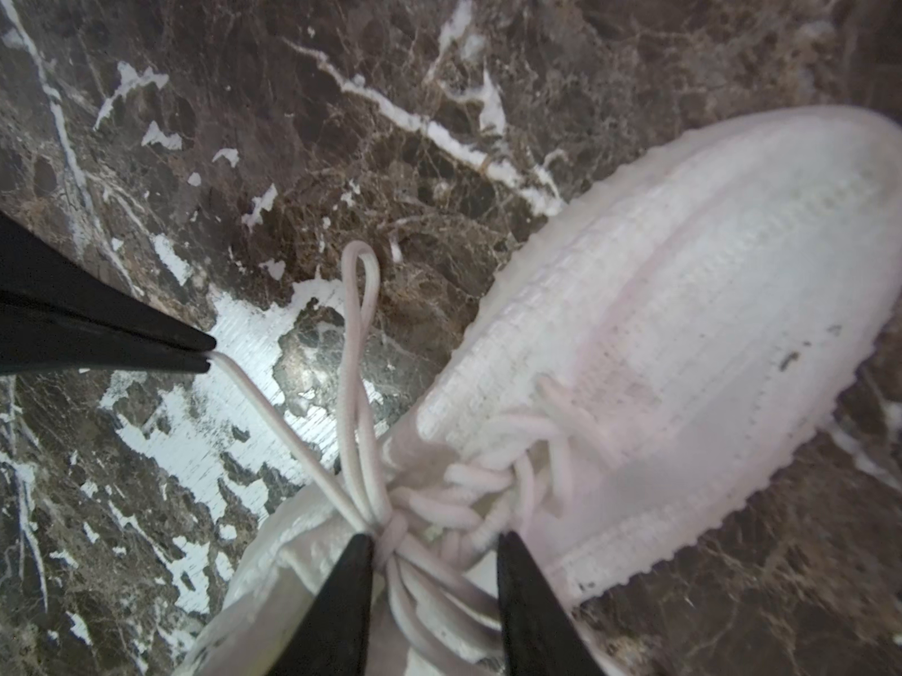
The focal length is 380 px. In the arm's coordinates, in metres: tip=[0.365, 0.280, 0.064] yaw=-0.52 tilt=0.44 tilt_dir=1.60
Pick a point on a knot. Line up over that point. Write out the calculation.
Knot: pixel (395, 527)
Going straight down, the gripper lands at: (432, 556)
Offset right in the image ≈ -0.008 m
Offset up in the image ≈ 0.008 m
Image right, in the arm's axes = (cos(yaw), sin(yaw)) = (cos(-0.52), sin(-0.52)) = (0.868, -0.497)
Image up, in the arm's axes = (-sin(yaw), cos(yaw)) = (0.497, 0.868)
Move = offset right · image right + offset up · image up = -0.008 · (0.868, -0.497) + 0.008 · (0.497, 0.868) = (-0.003, 0.011) m
Goal = tip + move = (0.365, 0.280) + (-0.003, 0.011) = (0.362, 0.291) m
Length of the move = √((-0.003)² + 0.011²) = 0.011 m
Lined up to begin with (within 0.02 m)? 0.011 < 0.02, so yes
